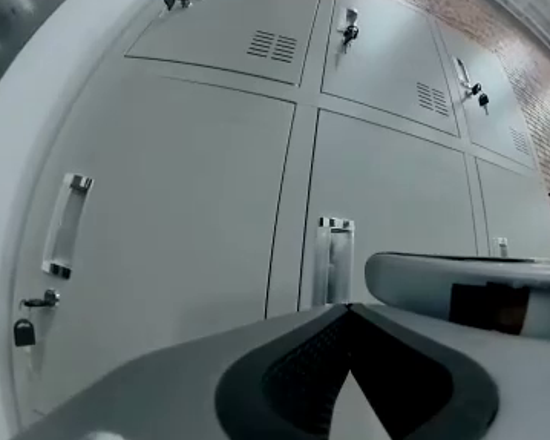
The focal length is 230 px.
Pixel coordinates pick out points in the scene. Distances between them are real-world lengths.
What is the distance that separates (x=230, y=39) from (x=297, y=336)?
1.245 ft

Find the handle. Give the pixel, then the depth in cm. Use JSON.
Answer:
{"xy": [333, 256], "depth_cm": 23.9}

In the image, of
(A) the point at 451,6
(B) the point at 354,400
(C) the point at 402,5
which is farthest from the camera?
(A) the point at 451,6

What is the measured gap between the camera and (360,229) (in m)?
0.248

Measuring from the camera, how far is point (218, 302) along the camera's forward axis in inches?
8.69

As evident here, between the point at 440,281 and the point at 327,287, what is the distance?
16.2cm

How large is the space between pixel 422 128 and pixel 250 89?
261 mm

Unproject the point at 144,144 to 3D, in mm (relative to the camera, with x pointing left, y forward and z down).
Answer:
(147, 247, -79)

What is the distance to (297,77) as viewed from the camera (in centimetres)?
28.8

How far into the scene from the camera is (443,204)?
265 mm

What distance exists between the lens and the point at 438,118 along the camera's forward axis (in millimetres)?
301

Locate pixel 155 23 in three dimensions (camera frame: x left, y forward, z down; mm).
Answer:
(207, 289, -291)

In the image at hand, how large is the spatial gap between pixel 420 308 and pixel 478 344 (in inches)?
1.24

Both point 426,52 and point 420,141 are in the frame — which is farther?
point 426,52

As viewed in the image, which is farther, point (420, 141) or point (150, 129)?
point (420, 141)

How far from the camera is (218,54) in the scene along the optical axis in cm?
28.4

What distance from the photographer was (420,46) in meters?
0.344

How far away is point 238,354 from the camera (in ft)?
0.238
